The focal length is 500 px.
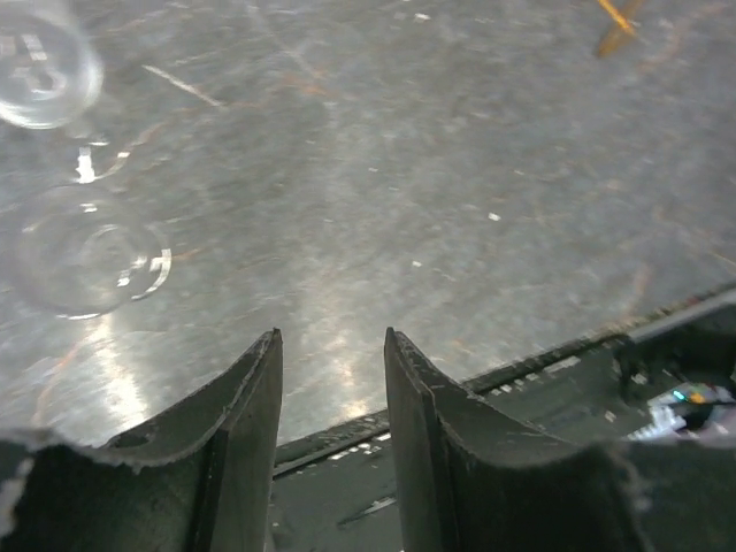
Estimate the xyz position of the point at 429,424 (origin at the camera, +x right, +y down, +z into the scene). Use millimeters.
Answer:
(10, 24, 81)

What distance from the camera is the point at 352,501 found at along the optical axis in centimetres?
45.4

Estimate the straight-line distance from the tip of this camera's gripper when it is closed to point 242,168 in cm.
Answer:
30.2

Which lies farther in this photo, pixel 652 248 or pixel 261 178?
pixel 652 248

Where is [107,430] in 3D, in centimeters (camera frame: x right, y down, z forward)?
(-20.6, 12.2, 38.0)

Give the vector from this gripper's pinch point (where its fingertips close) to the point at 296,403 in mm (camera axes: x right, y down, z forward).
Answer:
(-53, 93, 287)

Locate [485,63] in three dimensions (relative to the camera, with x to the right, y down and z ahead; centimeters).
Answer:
(11.6, -21.0, 49.9)

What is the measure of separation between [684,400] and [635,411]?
81mm

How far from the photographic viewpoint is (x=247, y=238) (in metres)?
0.417

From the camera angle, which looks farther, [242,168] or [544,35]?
[544,35]

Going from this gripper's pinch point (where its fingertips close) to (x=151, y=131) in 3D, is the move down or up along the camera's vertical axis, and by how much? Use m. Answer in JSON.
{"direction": "up", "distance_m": 0.134}

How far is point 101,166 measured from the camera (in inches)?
14.73

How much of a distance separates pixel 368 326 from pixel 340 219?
101 mm

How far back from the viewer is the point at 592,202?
55.4 centimetres

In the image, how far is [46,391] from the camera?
0.363 metres

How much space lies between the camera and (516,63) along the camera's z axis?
513 millimetres

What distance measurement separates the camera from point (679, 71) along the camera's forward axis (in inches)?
23.48

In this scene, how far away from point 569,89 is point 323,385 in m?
0.401

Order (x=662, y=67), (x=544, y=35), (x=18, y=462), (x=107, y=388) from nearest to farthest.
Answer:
(x=18, y=462)
(x=107, y=388)
(x=544, y=35)
(x=662, y=67)

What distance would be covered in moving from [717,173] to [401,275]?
439 mm

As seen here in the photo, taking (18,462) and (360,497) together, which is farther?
(360,497)

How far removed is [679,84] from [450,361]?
1.411 feet

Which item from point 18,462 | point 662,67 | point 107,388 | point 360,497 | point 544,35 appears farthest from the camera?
point 662,67

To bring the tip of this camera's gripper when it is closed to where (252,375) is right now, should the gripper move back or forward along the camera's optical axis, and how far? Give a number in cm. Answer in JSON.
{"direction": "back", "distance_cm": 4.6}

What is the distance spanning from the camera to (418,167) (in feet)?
1.557

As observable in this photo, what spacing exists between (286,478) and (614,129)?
0.500 m

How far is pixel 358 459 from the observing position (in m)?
0.456
